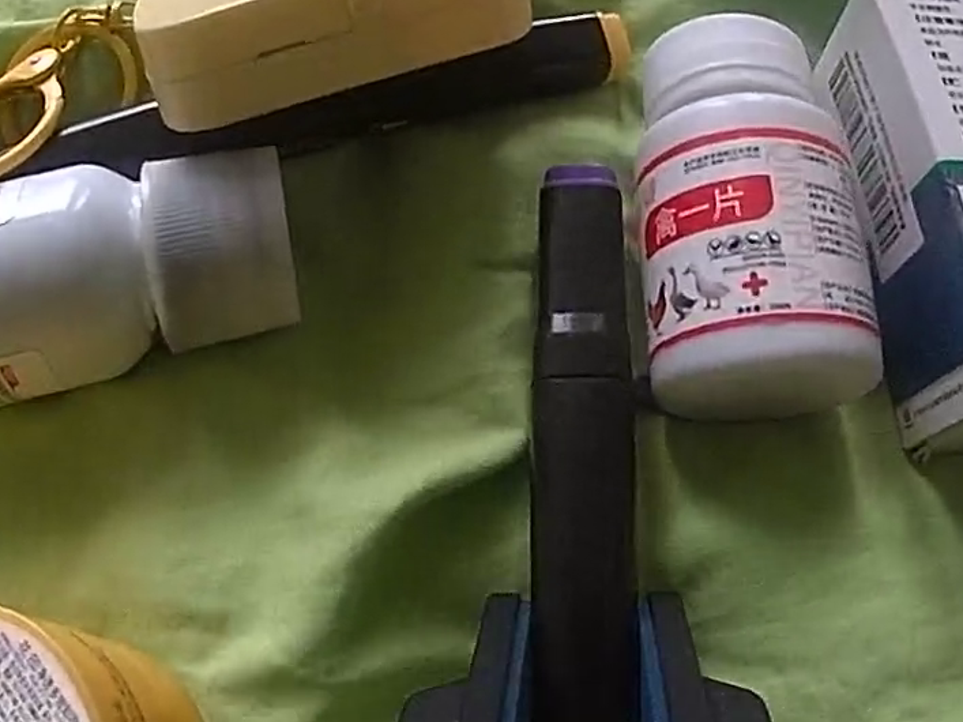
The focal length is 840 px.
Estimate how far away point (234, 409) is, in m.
0.119
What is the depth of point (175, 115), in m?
0.108
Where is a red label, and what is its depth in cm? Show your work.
Position in the image: (710, 210)
Edges: (644, 230), (772, 187)
Apparent size = √((772 − 644)² + (230 − 187)²) = 135 px
Real size ≈ 1.9 cm
Distance = focal length × real size ÷ apparent size = 840 × 1.9 ÷ 135 = 11.8 cm
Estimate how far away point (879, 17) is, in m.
0.115
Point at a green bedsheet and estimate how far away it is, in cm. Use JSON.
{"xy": [350, 492], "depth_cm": 11.2}
